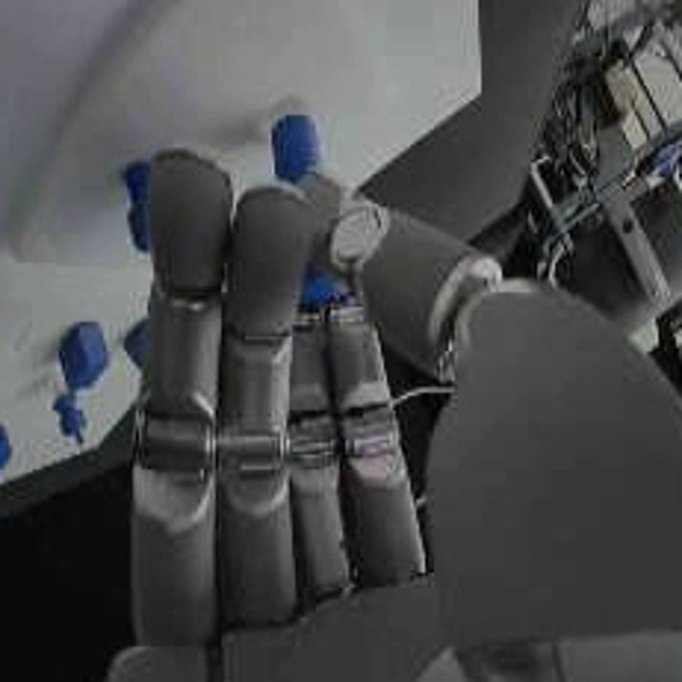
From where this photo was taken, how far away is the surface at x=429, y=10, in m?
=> Depth: 0.126 metres.
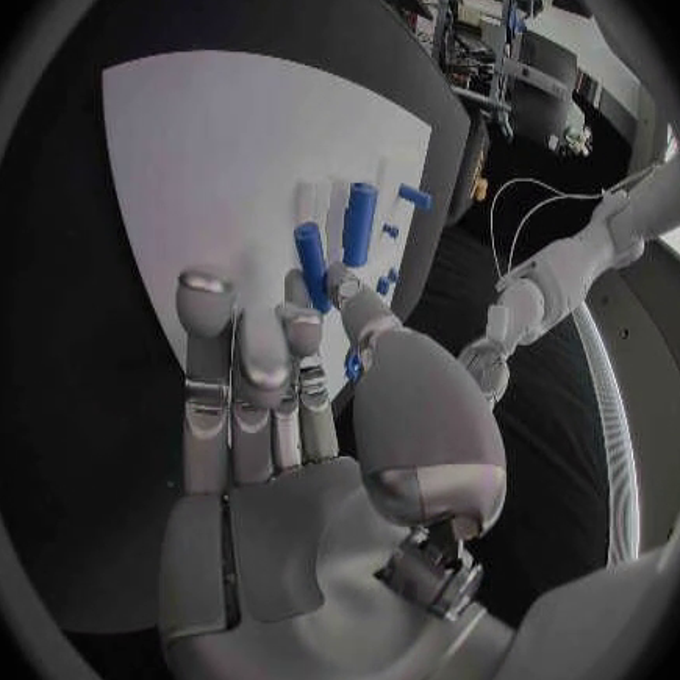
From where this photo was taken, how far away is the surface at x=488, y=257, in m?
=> Depth: 2.139 metres.
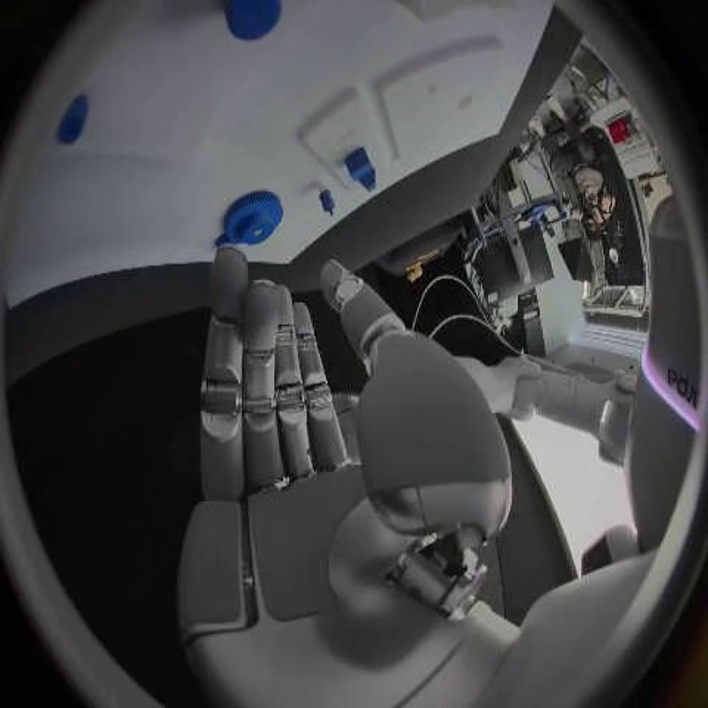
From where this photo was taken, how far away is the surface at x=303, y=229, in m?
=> Depth: 0.254 metres.
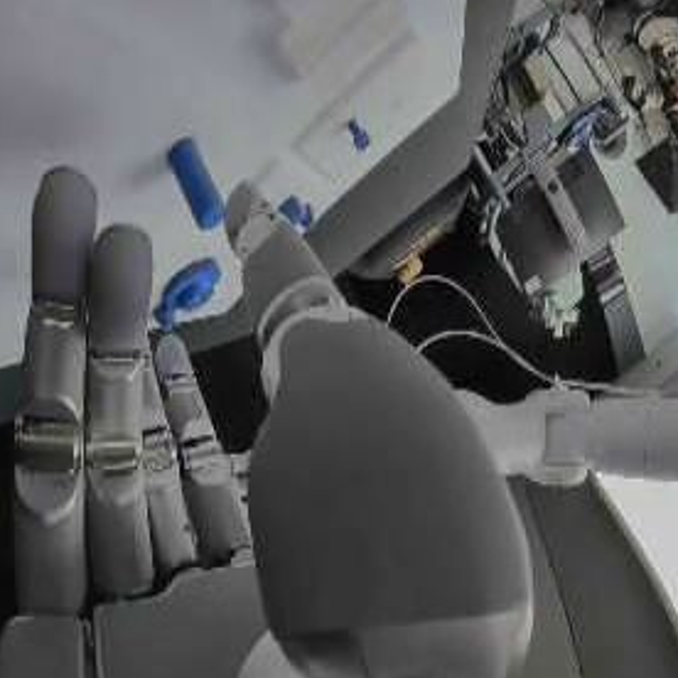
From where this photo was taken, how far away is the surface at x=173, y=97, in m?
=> Depth: 0.130 metres.
